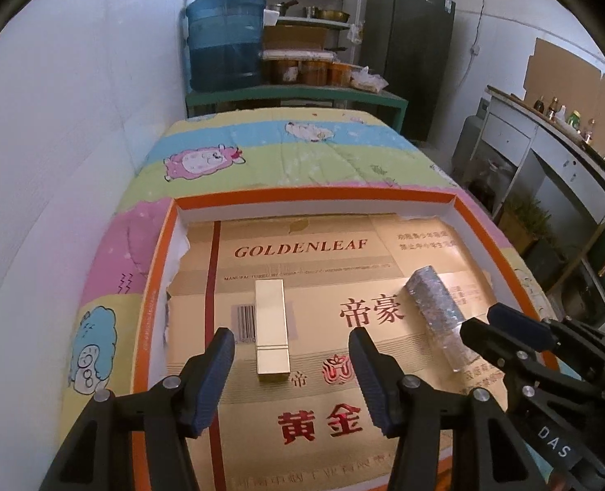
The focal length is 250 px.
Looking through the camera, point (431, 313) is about 16.0 cm away.
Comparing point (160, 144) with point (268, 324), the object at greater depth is point (160, 144).
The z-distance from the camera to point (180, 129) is 44.2 cm.
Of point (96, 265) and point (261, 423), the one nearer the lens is point (261, 423).
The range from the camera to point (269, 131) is 41.3 cm.
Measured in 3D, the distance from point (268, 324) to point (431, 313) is 11.5 cm.
